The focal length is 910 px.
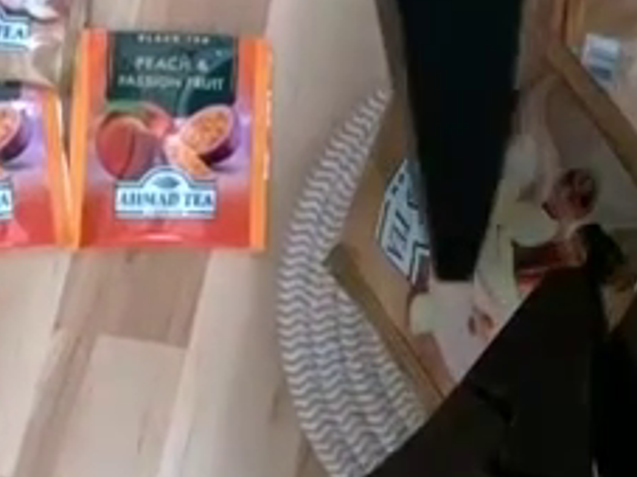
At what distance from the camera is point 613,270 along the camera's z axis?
99 millimetres

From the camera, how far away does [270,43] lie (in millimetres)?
332

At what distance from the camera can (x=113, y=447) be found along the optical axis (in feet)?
1.078

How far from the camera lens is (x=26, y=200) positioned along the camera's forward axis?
327mm

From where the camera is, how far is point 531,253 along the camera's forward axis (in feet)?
0.381

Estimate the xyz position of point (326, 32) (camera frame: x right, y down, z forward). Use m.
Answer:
(0.004, -0.076, 0.334)

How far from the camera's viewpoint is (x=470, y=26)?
0.075 meters

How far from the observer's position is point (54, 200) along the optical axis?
12.90 inches

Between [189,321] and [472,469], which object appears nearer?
[472,469]

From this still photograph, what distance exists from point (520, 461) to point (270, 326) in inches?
10.64

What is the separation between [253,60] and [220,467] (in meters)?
0.140

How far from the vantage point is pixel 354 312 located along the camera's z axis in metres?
0.324

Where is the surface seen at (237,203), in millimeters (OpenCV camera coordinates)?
(-26, -13, 328)

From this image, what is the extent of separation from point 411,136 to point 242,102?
0.824ft

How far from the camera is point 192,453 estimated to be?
0.329 m

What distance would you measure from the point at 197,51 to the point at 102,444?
0.136m

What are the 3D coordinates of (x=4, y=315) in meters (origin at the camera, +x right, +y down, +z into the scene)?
(-0.100, 0.024, 0.330)

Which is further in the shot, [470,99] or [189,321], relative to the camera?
[189,321]

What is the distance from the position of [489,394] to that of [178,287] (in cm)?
26.5

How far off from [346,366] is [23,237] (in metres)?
0.114
